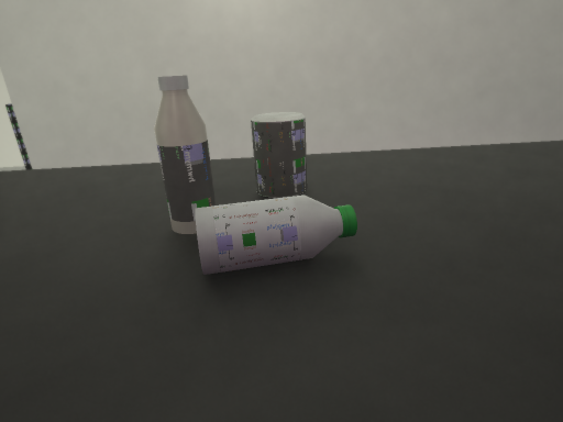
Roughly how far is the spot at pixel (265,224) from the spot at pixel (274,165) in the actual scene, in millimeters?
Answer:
191 mm
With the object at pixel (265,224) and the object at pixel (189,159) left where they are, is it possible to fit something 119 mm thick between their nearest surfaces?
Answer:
no
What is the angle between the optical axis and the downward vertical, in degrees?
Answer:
69 degrees
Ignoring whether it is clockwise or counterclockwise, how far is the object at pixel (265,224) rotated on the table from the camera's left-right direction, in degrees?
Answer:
12 degrees
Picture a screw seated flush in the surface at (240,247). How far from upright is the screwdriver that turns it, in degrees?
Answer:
85 degrees
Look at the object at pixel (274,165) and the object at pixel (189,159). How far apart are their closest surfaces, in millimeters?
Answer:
85 mm
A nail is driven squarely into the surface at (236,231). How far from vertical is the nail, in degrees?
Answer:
57 degrees
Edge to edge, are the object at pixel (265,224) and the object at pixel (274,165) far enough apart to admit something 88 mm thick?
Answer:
yes
